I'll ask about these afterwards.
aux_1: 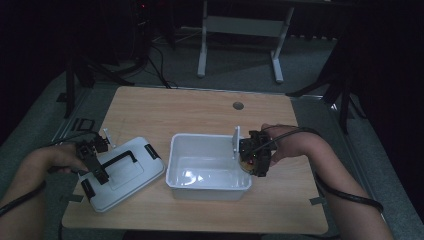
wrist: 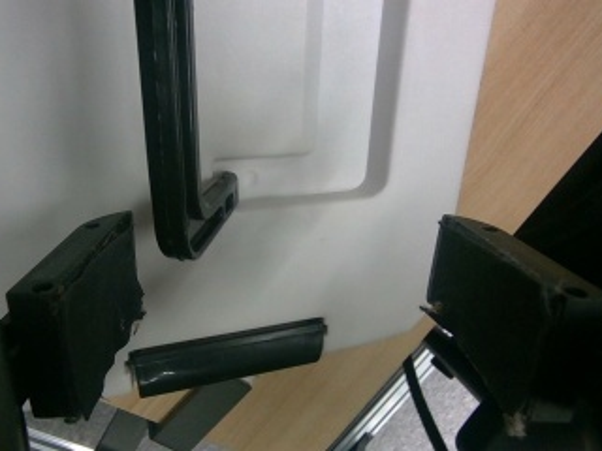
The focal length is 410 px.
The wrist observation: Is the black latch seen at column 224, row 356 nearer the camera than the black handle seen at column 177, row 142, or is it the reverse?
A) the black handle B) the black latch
A
